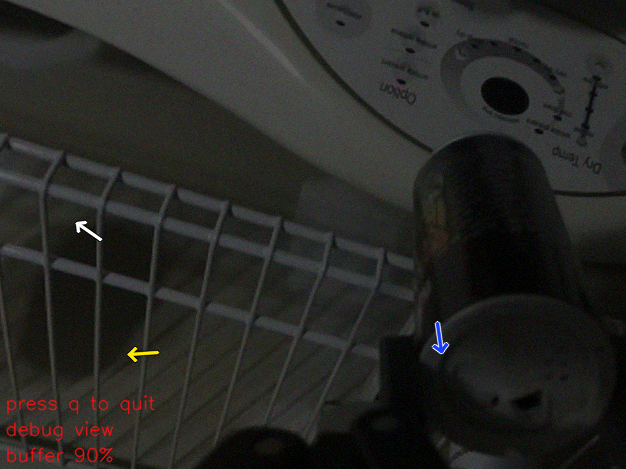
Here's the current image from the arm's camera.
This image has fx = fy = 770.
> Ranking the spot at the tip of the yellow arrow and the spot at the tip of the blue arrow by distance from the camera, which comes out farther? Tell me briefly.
The farther one is the spot at the tip of the yellow arrow.
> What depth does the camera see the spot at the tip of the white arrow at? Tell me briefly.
It's roughly 735 mm from the lens.
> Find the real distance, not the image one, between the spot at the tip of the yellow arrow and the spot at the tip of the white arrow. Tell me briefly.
It comes to 148 mm.
